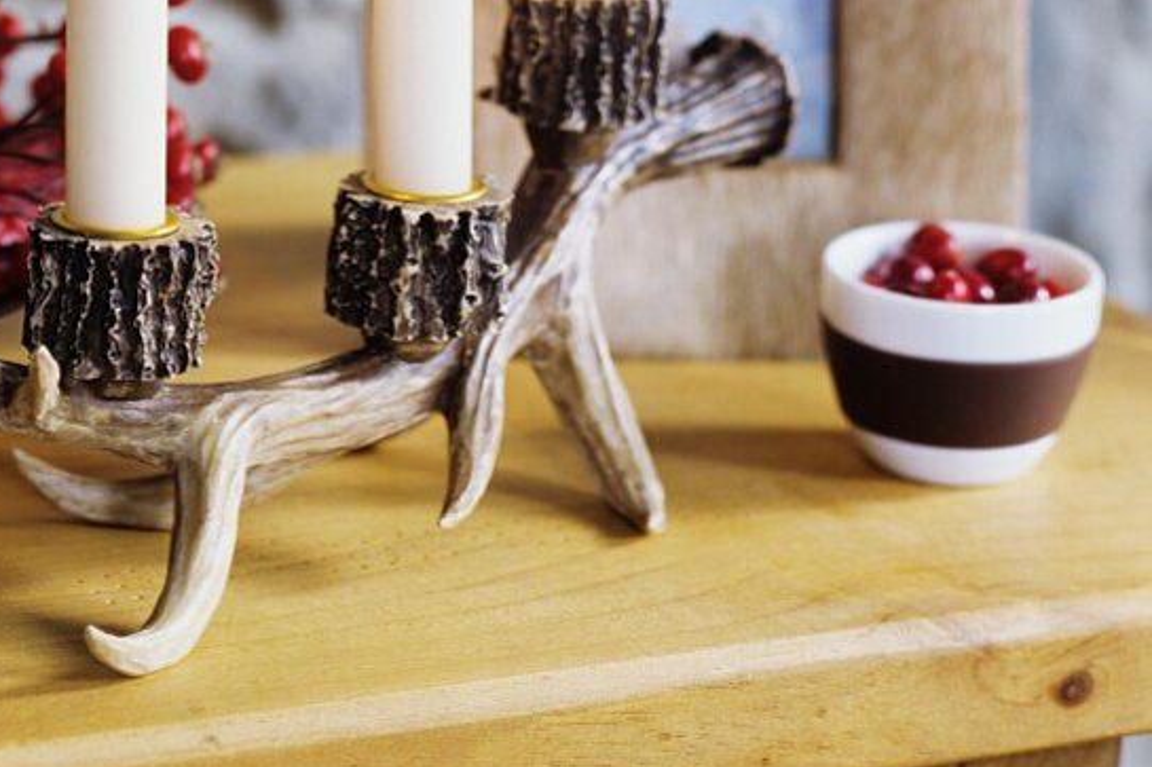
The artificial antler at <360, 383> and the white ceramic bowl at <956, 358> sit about 6.0 inches from each other.
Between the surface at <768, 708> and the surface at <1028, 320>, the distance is 5.4 inches.
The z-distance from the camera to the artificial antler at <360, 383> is 37.9 inches.
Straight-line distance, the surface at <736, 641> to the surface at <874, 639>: 1.3 inches.
